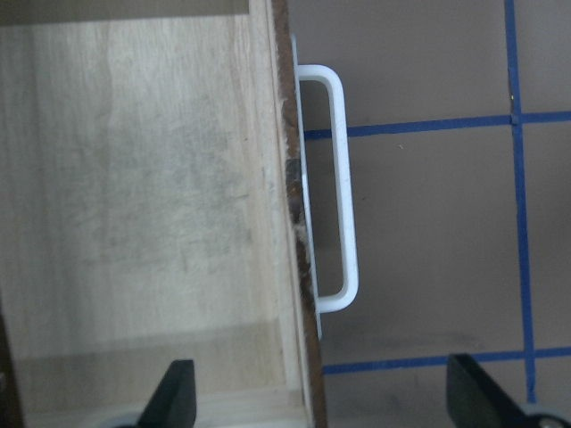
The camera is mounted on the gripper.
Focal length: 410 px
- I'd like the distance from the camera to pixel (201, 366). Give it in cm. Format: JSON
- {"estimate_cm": 31.6}
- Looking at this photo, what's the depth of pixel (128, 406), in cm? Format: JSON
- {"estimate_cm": 31.3}
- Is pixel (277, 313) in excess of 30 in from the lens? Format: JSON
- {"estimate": false}
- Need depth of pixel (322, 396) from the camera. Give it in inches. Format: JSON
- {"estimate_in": 10.1}
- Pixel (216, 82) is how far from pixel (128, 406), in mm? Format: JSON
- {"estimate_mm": 251}
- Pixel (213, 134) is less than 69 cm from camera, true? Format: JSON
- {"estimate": true}
